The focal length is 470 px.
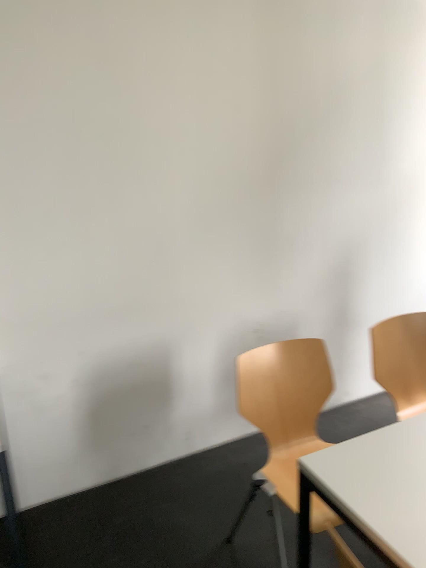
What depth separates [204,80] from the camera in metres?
2.13

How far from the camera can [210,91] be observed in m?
2.16

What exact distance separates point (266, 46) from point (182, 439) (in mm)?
2017

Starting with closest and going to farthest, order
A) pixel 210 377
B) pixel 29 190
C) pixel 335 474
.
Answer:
pixel 335 474, pixel 29 190, pixel 210 377

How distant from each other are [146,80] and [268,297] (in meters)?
1.24

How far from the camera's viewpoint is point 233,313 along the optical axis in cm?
249

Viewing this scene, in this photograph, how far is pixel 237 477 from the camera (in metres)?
2.39

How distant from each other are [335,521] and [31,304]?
1.43 metres

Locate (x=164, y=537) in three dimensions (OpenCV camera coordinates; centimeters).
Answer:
(-20, 110, 200)

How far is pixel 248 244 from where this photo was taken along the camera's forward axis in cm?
243

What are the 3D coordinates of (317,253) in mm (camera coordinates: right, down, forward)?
(588, -139, 2641)

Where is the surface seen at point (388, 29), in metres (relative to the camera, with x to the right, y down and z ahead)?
(0.94, -1.33, 2.52)

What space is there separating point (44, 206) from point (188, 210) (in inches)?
25.6

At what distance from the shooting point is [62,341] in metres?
2.11

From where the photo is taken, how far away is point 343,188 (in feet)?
8.60

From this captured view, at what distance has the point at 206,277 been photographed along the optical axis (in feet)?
7.76

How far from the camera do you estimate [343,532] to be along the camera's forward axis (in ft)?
6.31

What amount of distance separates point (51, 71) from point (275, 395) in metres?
1.56

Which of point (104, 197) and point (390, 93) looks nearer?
point (104, 197)

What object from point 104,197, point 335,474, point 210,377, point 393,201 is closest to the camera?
point 335,474

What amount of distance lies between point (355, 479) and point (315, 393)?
2.40 feet

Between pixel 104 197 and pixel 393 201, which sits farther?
pixel 393 201

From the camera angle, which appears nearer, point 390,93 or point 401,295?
point 390,93
